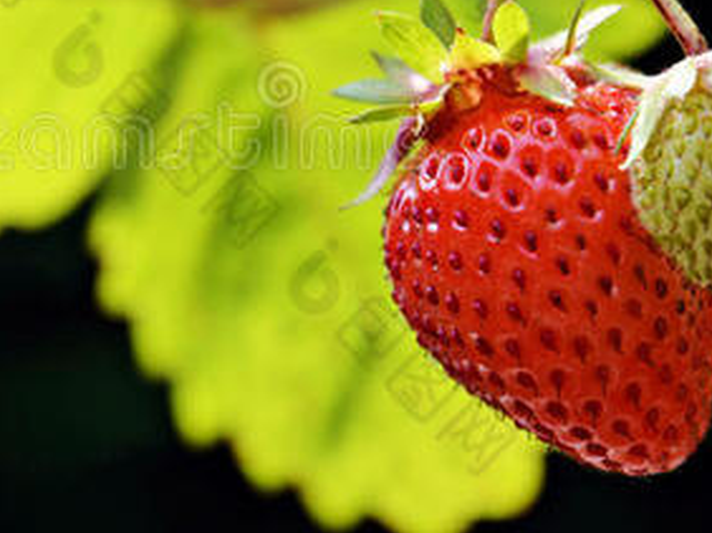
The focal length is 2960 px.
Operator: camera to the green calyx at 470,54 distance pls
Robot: 16.2 cm
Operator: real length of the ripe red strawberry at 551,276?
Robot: 2.5 cm
